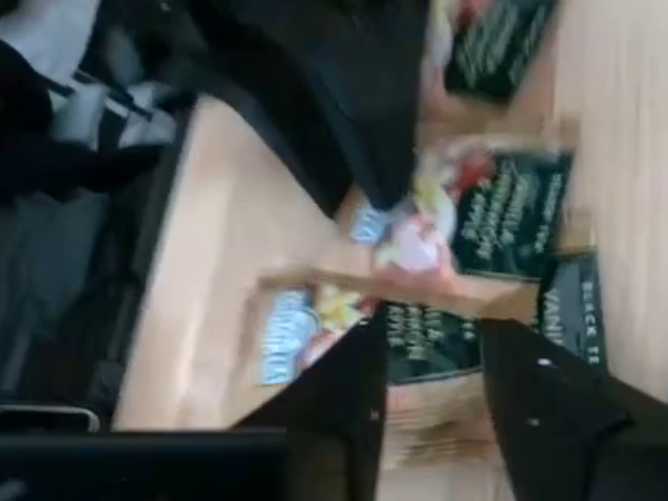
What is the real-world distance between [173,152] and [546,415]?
0.760 feet

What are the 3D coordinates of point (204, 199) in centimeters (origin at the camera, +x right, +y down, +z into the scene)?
(-5.8, -2.3, 23.2)

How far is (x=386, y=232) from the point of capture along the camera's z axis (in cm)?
16.3

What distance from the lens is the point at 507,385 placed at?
0.087m

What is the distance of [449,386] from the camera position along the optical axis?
0.132 m

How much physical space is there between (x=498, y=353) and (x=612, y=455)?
0.120 feet

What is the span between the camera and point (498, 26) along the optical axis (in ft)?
0.503

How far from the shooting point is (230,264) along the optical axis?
0.208 metres

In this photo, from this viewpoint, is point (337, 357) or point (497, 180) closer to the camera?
point (337, 357)

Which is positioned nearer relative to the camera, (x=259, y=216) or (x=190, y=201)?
(x=259, y=216)

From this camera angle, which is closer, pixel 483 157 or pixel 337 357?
pixel 337 357

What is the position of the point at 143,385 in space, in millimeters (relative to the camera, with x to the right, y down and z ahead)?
(-80, 57, 222)

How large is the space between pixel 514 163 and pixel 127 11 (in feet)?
0.443

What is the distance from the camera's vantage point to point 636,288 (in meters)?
0.112

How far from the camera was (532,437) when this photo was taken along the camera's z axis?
0.251 feet

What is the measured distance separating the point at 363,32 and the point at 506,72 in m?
0.046

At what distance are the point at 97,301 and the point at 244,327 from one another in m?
0.100

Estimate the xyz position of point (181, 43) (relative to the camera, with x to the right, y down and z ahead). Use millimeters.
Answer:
(-47, -64, 160)

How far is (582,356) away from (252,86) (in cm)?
12.8

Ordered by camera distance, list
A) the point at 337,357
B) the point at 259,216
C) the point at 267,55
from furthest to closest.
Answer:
the point at 259,216
the point at 267,55
the point at 337,357

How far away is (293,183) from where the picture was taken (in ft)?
0.651

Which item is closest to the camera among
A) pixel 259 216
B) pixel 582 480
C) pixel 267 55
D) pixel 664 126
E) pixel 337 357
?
pixel 582 480

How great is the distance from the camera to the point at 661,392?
10.3cm
